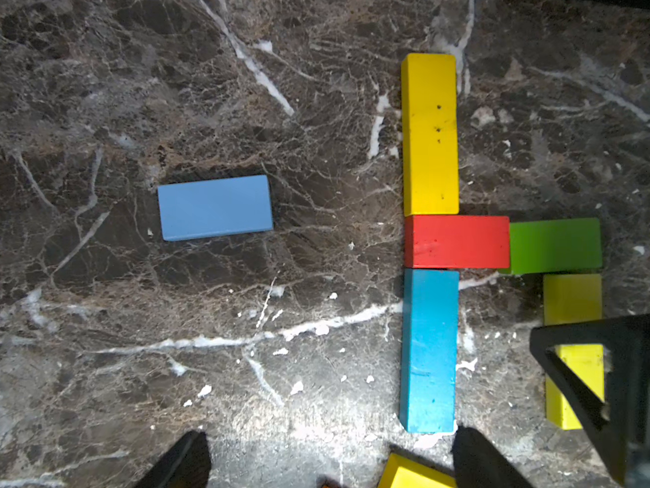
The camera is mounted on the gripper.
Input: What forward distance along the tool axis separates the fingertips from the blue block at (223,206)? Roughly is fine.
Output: roughly 12cm
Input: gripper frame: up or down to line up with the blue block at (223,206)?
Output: up
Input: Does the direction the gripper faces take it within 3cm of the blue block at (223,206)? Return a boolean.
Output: false
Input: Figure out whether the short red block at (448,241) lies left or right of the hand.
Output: right
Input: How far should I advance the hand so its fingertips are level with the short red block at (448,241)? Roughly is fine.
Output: roughly 12cm
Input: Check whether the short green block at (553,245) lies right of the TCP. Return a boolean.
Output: true
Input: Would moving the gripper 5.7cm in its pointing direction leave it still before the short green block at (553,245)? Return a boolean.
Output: true
